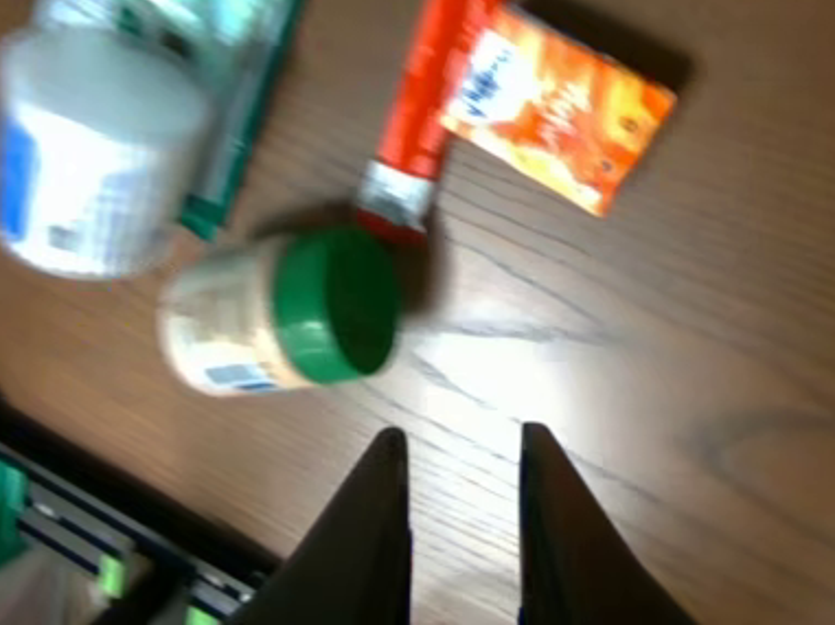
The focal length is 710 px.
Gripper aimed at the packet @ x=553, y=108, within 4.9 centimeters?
Yes
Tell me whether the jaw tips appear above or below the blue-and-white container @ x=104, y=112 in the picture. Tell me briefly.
In the picture, the jaw tips are below the blue-and-white container @ x=104, y=112.
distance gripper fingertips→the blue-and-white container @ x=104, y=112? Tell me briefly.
24.4 centimeters from the fingertips.
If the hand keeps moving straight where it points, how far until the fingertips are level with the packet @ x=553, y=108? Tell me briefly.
Approx. 18.2 centimeters.
